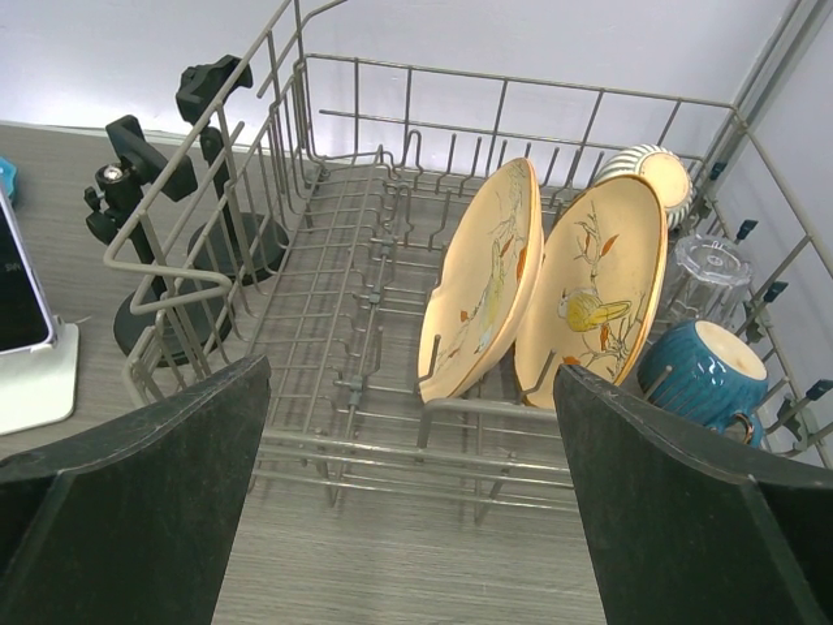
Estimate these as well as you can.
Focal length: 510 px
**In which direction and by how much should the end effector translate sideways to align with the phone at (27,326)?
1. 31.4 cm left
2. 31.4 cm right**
1.

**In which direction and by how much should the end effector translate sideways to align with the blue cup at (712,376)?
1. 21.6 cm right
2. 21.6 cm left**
1.

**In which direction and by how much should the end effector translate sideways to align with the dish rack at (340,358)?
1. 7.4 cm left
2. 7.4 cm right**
1.

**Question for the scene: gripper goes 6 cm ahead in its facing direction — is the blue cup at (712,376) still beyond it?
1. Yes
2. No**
1.

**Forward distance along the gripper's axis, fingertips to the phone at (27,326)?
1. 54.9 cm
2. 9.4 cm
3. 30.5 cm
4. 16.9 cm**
4.

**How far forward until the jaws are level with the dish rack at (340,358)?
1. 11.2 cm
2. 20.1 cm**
2.

